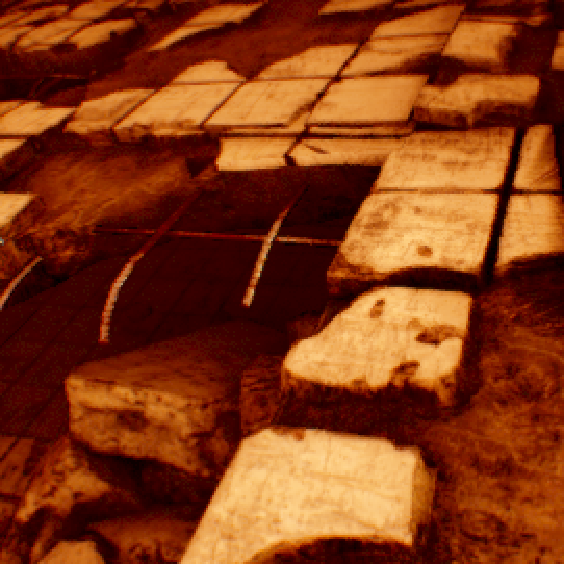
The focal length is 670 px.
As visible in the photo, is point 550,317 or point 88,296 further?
point 88,296

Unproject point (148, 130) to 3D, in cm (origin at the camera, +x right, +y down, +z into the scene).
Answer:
(-69, -83, 368)

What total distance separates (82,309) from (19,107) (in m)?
3.61

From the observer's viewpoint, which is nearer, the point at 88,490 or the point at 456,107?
the point at 456,107

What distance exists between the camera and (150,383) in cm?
435

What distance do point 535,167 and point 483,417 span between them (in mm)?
1175

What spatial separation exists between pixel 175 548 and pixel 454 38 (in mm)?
3234

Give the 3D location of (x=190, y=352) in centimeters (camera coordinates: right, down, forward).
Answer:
(-61, 48, 489)

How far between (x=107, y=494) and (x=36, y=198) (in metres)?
2.00

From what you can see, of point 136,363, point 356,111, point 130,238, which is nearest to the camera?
point 356,111

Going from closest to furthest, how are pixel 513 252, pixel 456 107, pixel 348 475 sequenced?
pixel 348 475 < pixel 513 252 < pixel 456 107

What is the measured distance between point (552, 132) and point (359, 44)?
5.23ft

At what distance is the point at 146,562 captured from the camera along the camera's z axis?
399 centimetres

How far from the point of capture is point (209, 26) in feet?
16.2

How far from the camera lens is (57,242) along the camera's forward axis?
3.28 meters

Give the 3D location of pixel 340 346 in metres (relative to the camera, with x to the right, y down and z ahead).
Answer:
(0.18, 0.19, 2.00)

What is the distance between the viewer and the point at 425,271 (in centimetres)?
218

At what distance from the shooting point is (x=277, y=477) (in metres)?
1.71

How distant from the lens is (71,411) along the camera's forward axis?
4.40 m

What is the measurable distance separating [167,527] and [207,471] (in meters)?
0.38

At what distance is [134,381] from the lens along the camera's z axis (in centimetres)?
434

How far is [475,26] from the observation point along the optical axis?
11.6 ft

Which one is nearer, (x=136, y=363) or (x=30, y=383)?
(x=136, y=363)
